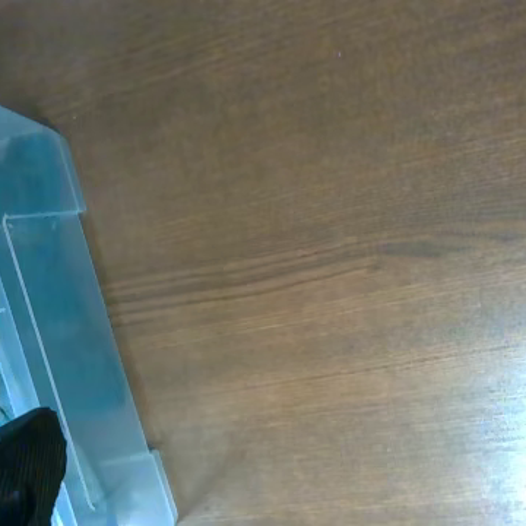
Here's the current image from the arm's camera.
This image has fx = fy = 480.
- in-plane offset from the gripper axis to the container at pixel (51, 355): Left: 14.7 cm / down: 10.2 cm.
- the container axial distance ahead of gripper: 16.7 cm.
